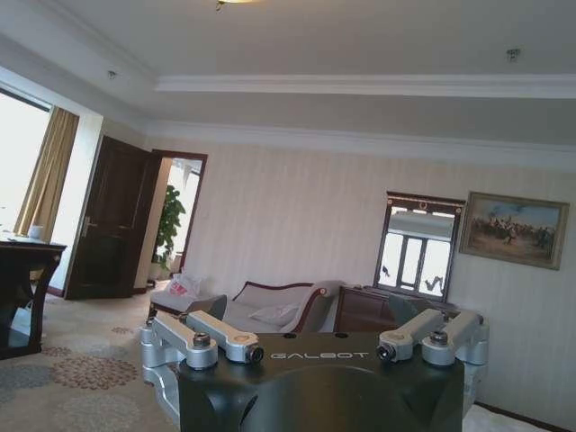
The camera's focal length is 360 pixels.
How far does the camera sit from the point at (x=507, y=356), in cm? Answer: 315.5
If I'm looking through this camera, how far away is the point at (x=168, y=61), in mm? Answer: 3234
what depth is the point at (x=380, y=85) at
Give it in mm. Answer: 2834
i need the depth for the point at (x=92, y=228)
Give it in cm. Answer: 420.6
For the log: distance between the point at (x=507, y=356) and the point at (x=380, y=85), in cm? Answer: 262.9
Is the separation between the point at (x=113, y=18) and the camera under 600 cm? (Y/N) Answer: Y
